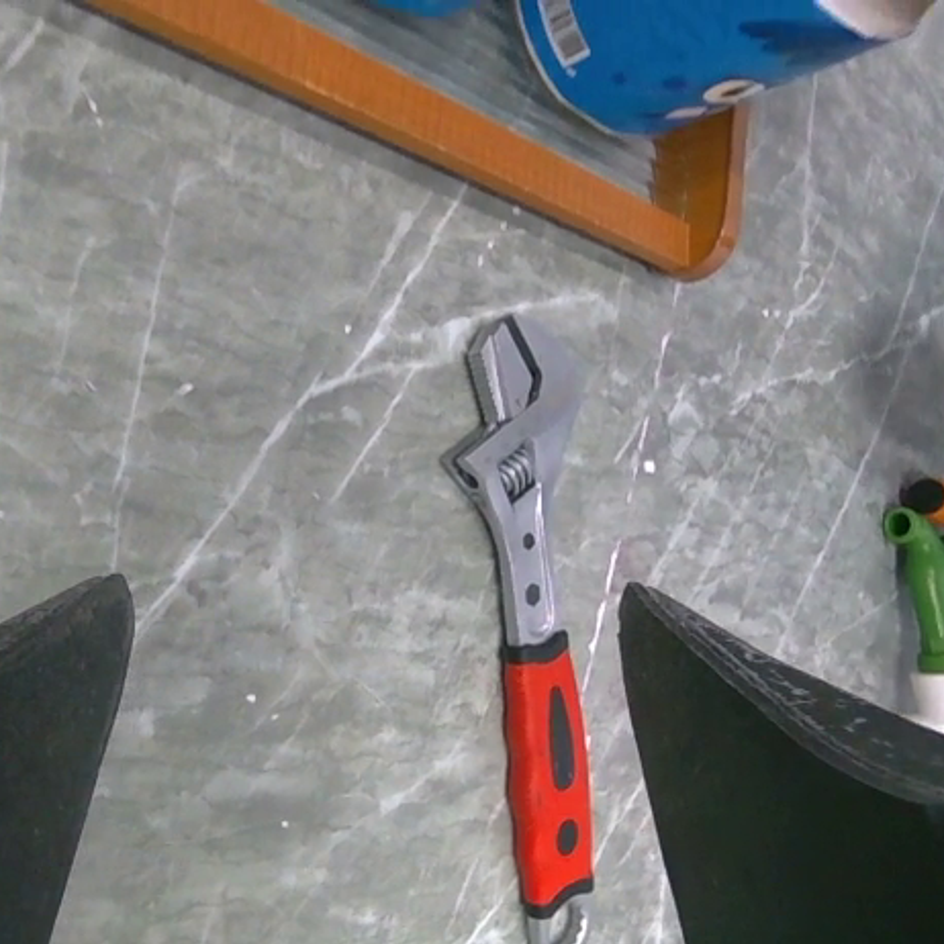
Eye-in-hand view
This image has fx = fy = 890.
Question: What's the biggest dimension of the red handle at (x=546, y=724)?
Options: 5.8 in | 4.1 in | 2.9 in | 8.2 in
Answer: 4.1 in

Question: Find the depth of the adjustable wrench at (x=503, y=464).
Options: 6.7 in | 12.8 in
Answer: 12.8 in

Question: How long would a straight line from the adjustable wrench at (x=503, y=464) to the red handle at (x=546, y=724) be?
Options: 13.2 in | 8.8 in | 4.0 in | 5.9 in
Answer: 4.0 in

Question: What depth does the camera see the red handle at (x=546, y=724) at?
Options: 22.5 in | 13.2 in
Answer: 13.2 in

